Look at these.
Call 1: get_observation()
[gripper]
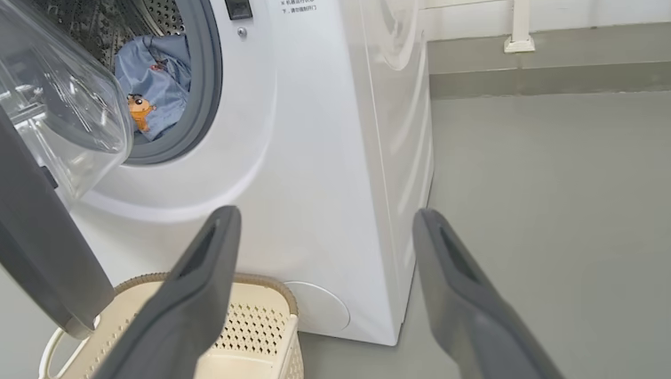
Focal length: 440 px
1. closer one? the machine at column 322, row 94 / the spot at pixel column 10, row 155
spot at pixel column 10, row 155
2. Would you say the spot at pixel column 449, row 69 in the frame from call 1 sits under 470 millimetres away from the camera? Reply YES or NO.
NO
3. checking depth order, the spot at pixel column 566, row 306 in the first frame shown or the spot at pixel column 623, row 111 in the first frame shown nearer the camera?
spot at pixel column 566, row 306 in the first frame shown
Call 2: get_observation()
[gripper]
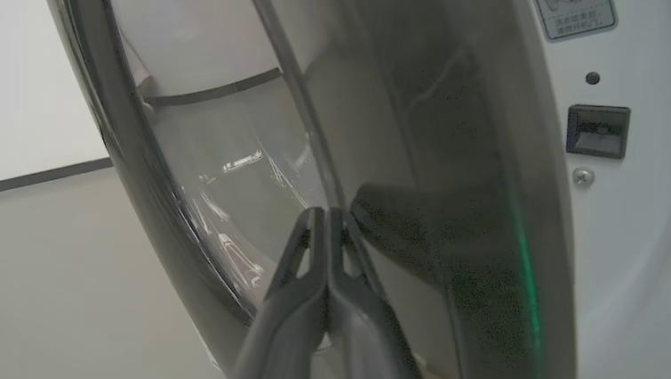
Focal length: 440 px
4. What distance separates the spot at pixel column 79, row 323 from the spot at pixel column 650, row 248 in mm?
947
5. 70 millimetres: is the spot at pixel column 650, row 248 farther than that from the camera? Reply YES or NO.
YES
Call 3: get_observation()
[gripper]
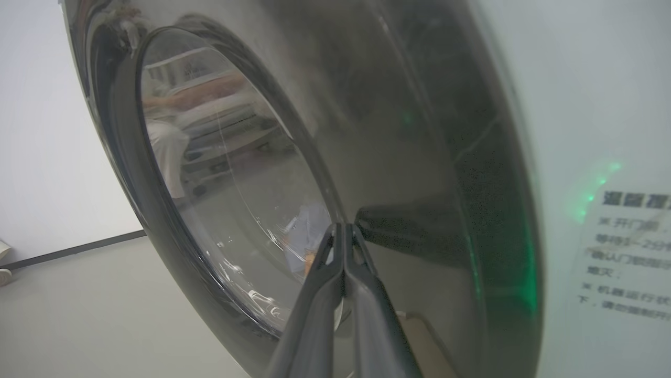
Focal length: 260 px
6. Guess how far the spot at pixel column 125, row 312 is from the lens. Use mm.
869
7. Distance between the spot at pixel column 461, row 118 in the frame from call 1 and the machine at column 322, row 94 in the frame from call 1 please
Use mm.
749
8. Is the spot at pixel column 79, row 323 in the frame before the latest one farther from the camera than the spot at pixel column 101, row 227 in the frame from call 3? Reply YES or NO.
NO
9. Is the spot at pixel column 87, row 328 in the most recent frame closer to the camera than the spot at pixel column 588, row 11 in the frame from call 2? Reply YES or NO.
NO
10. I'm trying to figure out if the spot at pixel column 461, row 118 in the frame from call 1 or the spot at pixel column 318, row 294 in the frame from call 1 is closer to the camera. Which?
spot at pixel column 318, row 294 in the frame from call 1
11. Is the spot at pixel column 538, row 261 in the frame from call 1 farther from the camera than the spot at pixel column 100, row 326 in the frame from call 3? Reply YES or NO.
NO
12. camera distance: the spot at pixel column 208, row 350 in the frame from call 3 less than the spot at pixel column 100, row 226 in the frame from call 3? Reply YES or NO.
YES
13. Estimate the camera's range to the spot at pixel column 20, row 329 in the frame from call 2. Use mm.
860
